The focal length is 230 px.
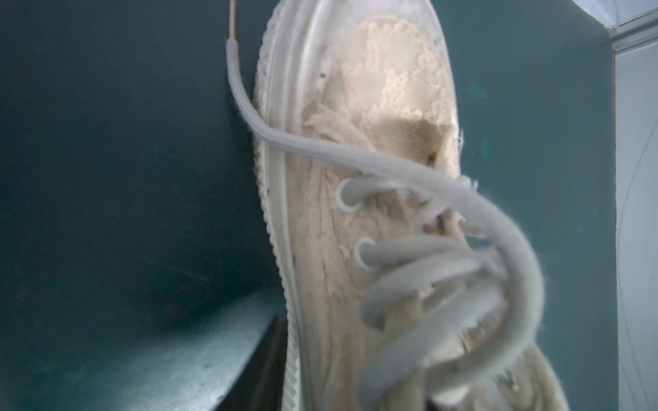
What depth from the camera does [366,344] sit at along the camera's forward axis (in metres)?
0.063

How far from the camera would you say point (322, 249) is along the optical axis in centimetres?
7.5

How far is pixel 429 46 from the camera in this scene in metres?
0.103

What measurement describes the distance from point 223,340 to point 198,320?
14 millimetres

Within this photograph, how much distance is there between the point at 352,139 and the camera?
8.1 centimetres

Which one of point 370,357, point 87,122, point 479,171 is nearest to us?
point 370,357

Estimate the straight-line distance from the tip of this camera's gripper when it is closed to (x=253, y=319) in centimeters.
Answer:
3.6

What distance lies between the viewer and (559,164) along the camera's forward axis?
0.239 m

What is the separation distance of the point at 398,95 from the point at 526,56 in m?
0.204

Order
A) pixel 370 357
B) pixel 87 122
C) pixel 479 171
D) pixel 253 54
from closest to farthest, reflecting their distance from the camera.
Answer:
pixel 370 357 < pixel 87 122 < pixel 253 54 < pixel 479 171

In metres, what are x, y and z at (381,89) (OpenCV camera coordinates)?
(0.022, -0.042, 0.093)

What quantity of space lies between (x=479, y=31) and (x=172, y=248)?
0.243 m

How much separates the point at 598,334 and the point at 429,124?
0.399 metres

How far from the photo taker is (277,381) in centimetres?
7.0

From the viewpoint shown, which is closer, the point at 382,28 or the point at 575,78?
the point at 382,28

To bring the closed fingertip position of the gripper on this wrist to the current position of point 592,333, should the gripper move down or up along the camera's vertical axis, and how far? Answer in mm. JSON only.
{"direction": "down", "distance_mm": 102}

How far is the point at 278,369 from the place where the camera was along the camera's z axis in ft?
0.239

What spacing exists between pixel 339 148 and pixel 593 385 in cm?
45.3

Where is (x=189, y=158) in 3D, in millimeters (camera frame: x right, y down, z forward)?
(-57, -16, 95)

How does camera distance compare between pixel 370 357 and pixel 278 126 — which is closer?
pixel 370 357

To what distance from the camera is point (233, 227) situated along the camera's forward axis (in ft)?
0.336

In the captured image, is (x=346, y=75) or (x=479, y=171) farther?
(x=479, y=171)

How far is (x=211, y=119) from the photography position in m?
0.098

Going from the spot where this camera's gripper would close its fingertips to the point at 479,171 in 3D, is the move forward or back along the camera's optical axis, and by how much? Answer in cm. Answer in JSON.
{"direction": "forward", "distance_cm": 8.5}

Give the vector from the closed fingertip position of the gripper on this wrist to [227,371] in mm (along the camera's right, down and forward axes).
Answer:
(-44, 20, 7)

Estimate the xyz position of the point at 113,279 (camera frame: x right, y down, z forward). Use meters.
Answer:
(-0.079, 0.027, 0.085)

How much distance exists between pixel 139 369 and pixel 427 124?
0.152 metres
